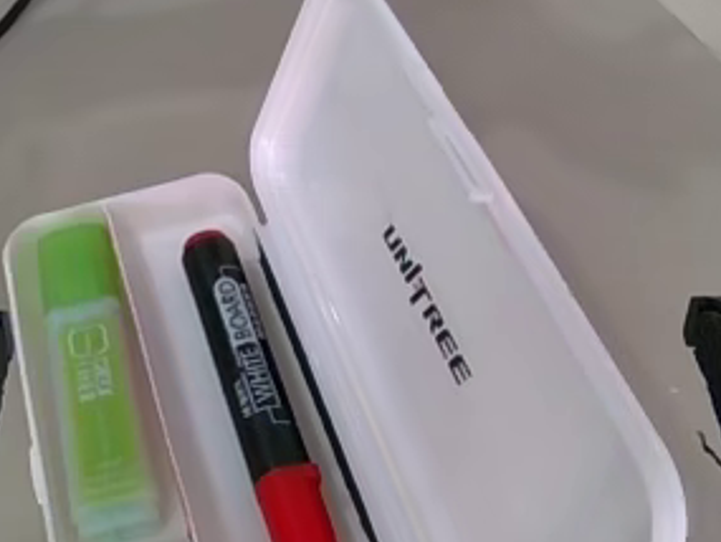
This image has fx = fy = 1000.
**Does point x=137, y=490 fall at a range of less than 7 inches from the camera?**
no

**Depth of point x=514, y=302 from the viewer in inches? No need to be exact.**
9

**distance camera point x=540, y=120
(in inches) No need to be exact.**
16

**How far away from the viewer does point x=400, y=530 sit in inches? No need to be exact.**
11

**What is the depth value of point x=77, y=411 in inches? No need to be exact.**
12

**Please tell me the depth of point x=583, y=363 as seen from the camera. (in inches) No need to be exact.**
8

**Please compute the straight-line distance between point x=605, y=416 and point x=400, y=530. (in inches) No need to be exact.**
4

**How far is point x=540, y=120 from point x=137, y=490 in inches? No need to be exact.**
9

